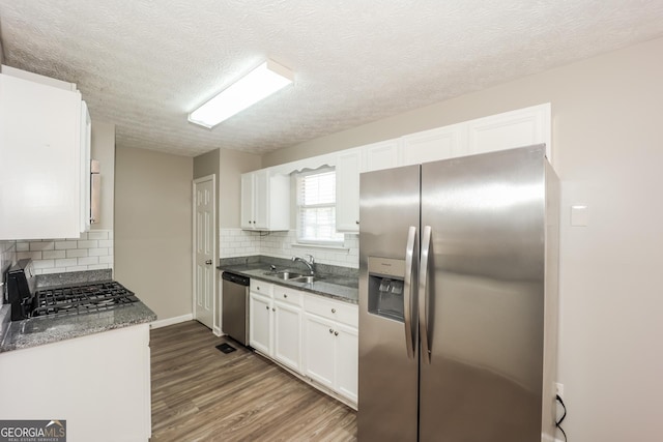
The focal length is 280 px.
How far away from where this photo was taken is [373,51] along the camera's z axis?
166 cm

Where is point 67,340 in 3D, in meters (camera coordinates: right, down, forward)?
(-1.42, 0.64, 1.52)

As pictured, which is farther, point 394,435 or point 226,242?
point 226,242

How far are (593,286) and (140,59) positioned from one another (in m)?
3.11

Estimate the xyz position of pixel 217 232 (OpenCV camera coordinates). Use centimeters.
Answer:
(-156, 16, 384)

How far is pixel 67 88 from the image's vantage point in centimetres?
176

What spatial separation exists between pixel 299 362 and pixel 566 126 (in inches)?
110

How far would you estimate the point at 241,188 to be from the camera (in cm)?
400

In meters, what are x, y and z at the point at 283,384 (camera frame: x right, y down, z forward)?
(-0.45, 1.54, 2.65)

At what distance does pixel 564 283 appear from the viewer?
1.81 m

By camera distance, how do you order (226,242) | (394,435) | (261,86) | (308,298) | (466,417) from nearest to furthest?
(466,417)
(394,435)
(261,86)
(308,298)
(226,242)

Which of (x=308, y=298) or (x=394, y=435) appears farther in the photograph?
(x=308, y=298)

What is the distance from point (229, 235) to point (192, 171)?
1.35 metres

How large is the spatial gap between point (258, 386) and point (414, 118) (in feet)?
9.33

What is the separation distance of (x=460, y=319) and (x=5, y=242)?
8.91 feet

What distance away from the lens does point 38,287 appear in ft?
8.03

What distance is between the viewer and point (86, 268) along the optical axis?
8.89 ft

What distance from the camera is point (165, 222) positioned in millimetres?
4121

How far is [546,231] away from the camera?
1.23m

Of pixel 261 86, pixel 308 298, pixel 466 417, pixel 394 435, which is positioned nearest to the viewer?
pixel 466 417

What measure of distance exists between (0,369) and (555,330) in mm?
3024

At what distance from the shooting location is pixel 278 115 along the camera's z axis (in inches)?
104

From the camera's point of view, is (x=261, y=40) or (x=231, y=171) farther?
(x=231, y=171)
